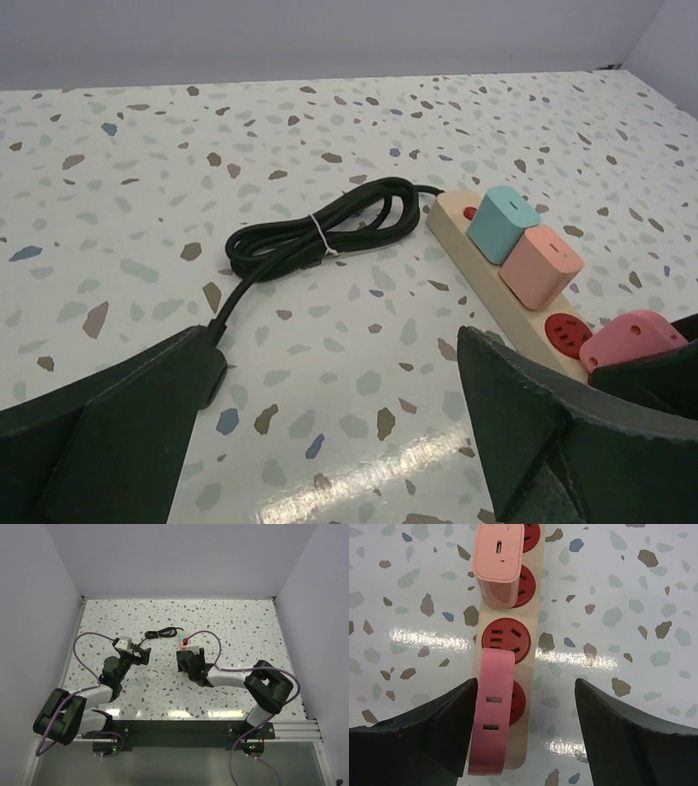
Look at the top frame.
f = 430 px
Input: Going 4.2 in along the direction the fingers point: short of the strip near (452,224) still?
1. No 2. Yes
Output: 2
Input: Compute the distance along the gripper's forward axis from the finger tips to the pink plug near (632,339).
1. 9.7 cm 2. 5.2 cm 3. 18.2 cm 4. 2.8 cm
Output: 2
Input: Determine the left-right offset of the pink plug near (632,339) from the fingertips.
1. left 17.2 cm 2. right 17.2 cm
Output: 2
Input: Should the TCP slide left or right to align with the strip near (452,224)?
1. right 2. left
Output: 1
